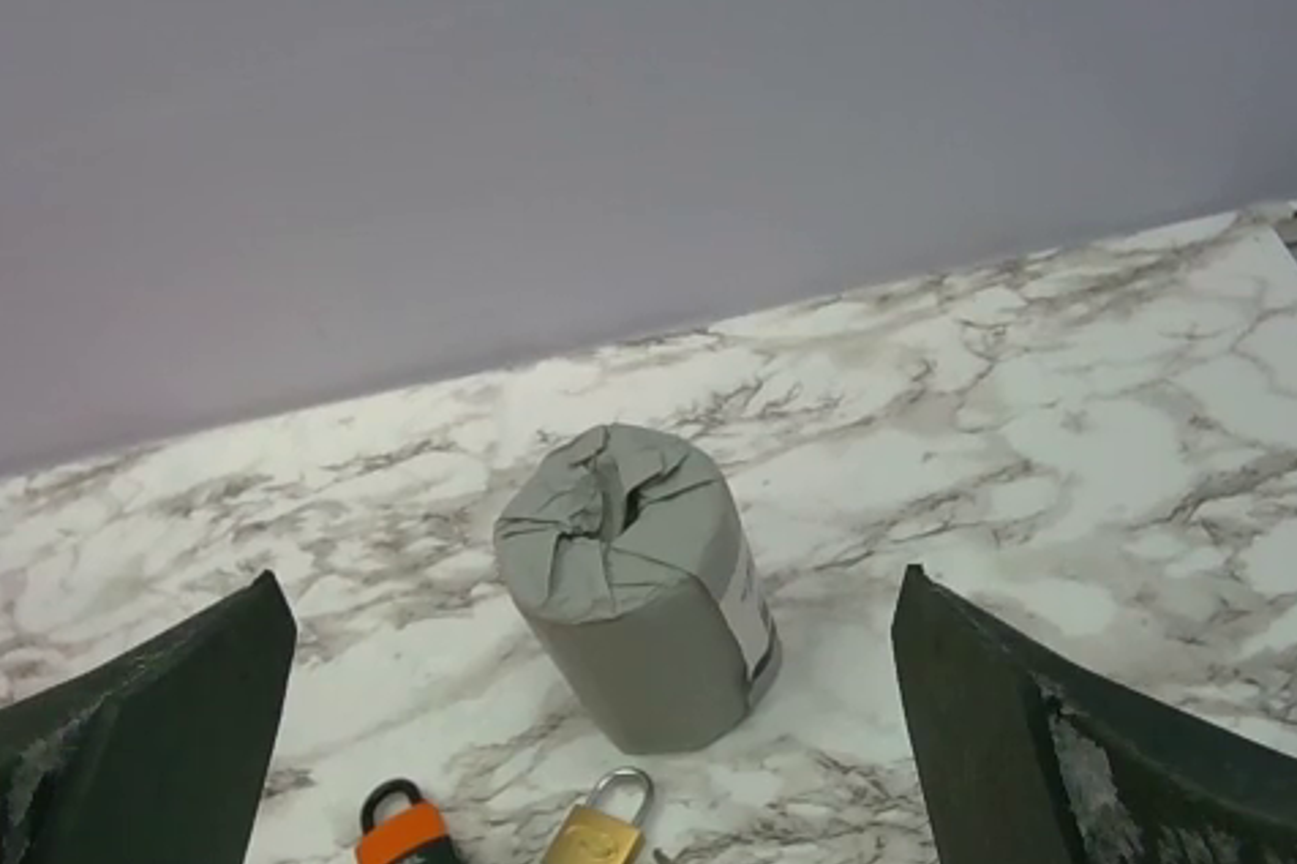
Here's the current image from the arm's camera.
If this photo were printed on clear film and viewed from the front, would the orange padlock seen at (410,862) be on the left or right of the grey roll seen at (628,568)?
left
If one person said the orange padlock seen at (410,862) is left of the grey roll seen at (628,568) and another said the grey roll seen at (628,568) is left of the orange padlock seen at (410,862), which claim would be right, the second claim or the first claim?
the first claim
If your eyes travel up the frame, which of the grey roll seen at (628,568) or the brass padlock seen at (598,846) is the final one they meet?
the grey roll
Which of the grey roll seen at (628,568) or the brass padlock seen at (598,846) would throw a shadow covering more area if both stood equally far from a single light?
the grey roll
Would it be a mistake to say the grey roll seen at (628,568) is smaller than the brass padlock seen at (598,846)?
yes
